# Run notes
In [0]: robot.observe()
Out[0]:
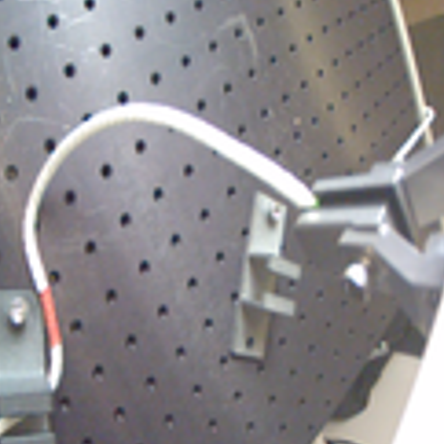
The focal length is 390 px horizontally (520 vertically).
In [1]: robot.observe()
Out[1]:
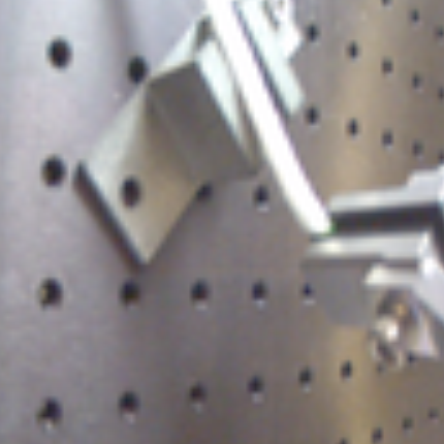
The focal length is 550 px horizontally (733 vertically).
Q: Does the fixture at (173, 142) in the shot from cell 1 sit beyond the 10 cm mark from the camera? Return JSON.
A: {"value": true}
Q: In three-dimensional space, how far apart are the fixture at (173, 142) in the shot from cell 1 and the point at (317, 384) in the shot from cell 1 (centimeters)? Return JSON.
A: {"value_cm": 9.5}
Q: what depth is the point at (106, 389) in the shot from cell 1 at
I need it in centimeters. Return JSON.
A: {"value_cm": 15.2}
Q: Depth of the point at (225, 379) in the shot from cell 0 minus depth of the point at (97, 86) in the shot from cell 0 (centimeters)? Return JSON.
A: {"value_cm": 5.0}
